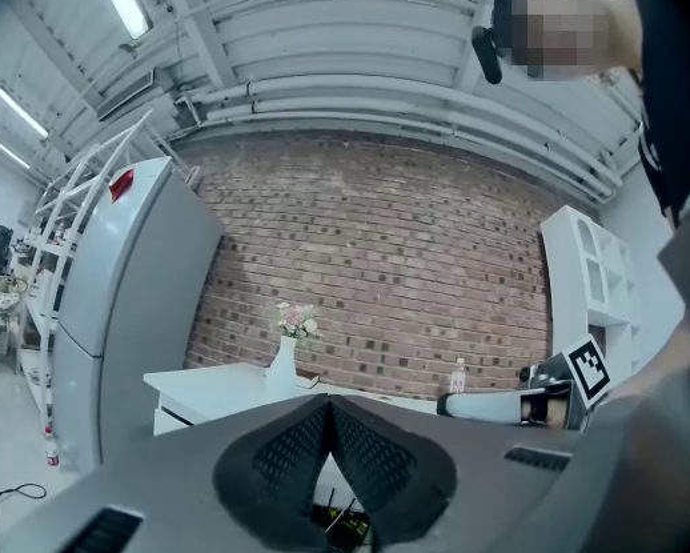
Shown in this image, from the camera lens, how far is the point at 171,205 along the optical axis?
694 mm

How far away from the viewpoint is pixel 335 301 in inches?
40.80

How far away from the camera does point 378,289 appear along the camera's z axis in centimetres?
105.2

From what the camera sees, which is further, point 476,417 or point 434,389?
point 434,389

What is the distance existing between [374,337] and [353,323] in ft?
0.43

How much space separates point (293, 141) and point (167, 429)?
1891 mm

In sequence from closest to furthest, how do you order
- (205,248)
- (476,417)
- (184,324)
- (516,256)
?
(476,417)
(184,324)
(205,248)
(516,256)

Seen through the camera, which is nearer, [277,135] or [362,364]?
[362,364]

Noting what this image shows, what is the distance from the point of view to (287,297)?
1.05 m

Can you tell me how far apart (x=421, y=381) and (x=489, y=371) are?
1.324ft

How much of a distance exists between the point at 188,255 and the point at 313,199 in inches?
31.88

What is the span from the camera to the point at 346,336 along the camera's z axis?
979 millimetres

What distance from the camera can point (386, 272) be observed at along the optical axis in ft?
3.55

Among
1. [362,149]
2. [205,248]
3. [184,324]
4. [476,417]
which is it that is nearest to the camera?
[476,417]

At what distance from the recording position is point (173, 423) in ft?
1.18

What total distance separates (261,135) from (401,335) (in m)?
1.94

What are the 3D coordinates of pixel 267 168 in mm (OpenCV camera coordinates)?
(-578, -824, 1357)

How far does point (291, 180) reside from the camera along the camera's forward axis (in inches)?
51.36

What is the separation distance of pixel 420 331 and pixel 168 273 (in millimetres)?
1268

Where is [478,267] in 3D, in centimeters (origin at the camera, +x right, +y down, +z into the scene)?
(79.7, -6.2, 108.2)

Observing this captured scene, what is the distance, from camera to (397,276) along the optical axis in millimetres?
1073

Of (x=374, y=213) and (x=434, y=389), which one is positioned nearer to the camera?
(x=434, y=389)

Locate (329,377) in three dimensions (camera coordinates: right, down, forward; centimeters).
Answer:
(-7.2, 50.0, 91.5)
